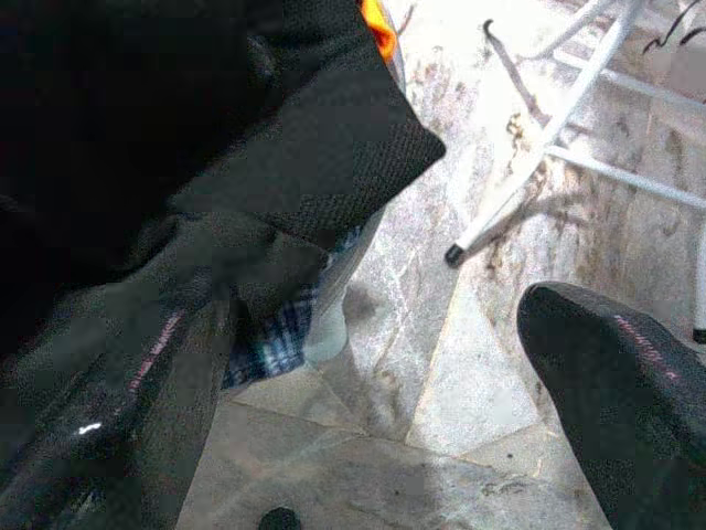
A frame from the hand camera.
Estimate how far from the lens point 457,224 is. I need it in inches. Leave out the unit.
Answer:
33.3
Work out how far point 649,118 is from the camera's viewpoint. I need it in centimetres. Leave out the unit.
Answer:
100.3
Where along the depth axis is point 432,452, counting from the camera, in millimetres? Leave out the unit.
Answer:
719
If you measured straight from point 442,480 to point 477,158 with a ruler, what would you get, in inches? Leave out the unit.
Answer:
23.4
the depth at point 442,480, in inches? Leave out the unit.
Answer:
27.9
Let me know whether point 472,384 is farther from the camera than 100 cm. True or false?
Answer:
false
